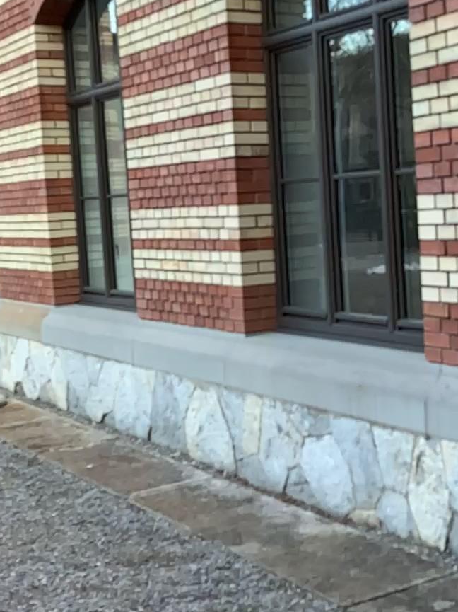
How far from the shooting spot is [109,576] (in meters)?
4.99

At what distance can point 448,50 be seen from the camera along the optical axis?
472cm

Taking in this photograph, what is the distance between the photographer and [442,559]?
4802 mm

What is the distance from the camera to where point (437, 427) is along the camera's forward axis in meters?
4.88
